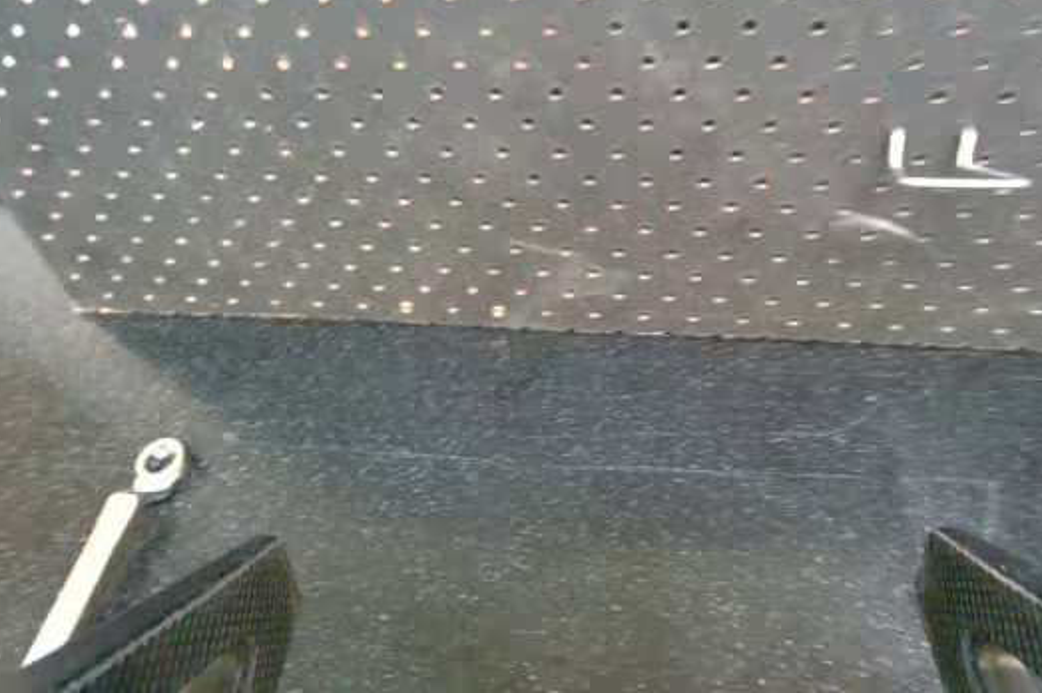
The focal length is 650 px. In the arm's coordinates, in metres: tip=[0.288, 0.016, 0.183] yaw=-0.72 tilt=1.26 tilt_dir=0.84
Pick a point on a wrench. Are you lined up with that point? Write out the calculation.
Wrench: pixel (94, 576)
Where the gripper would land, going straight down: below the image
Gap right in the image ≈ -0.214 m
Gap up in the image ≈ 0.065 m
Image right, in the arm's axes = (cos(yaw), sin(yaw)) = (cos(-0.72), sin(-0.72)) = (0.752, -0.659)
Image up, in the arm's axes = (-sin(yaw), cos(yaw)) = (0.659, 0.752)
Move = gap right × image right + gap up × image up = -0.214 × (0.752, -0.659) + 0.065 × (0.659, 0.752) = (-0.118, 0.190) m
New position = tip + move = (0.288, 0.016) + (-0.118, 0.190) = (0.170, 0.206) m
Distance to move = √((-0.118)² + 0.190²) = 0.224 m
Lined up (within 0.02 m)? 0.224 ≥ 0.02, so no
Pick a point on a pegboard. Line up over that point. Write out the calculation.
Pegboard: pixel (550, 154)
Where the gripper would land, going straight down: below the image
Gap right in the image ≈ -0.032 m
Gap up in the image ≈ 0.221 m
Image right, in the arm's axes = (cos(yaw), sin(yaw)) = (cos(-0.72), sin(-0.72)) = (0.752, -0.659)
Image up, in the arm's axes = (-sin(yaw), cos(yaw)) = (0.659, 0.752)
Move = gap right × image right + gap up × image up = -0.032 × (0.752, -0.659) + 0.221 × (0.659, 0.752) = (0.122, 0.187) m
New position = tip + move = (0.288, 0.016) + (0.122, 0.187) = (0.410, 0.203) m
Distance to move = √(0.122² + 0.187²) = 0.223 m
Lined up already (within 0.02 m)? 0.223 ≥ 0.02, so no
